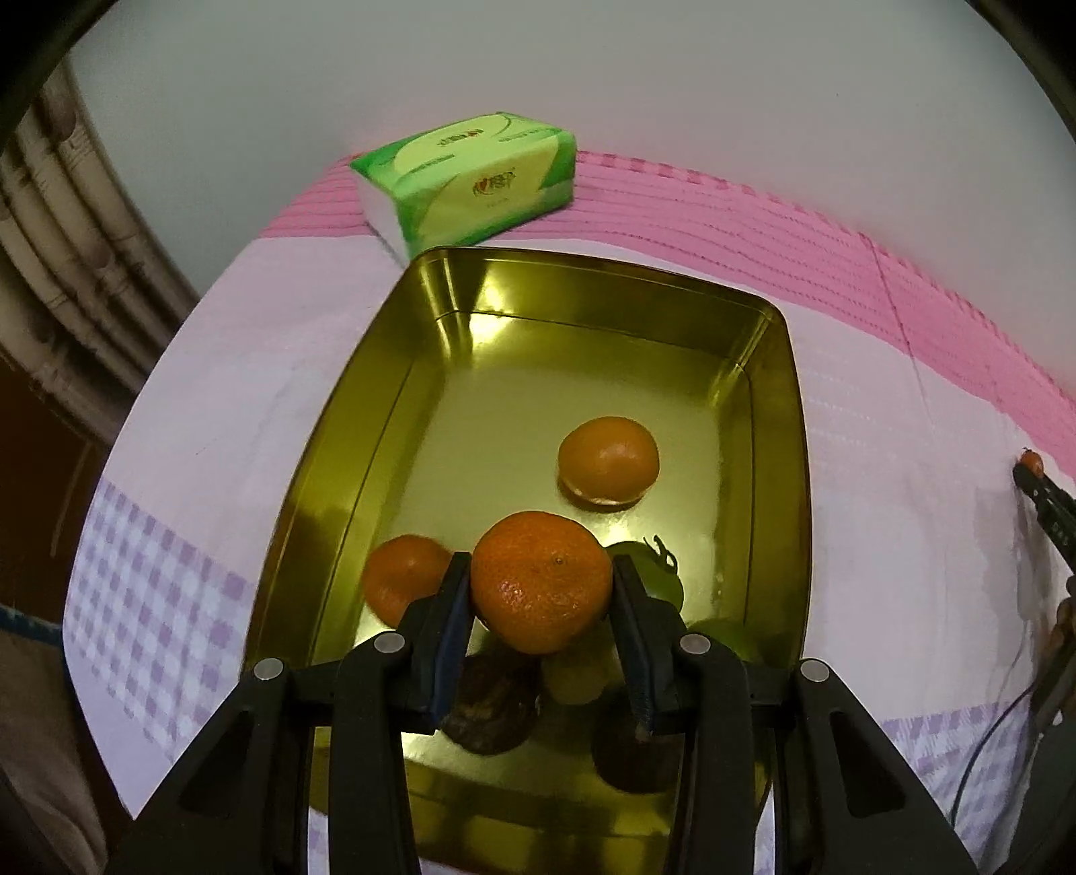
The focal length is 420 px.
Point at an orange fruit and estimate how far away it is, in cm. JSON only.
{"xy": [539, 572], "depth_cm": 9.7}
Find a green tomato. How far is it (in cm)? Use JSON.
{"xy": [656, 566], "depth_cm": 13.1}
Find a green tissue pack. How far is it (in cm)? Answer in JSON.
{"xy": [457, 184], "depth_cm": 20.2}
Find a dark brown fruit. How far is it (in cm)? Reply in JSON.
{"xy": [491, 718], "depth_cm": 11.5}
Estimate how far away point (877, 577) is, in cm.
14.9
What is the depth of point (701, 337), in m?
0.192
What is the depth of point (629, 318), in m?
0.197
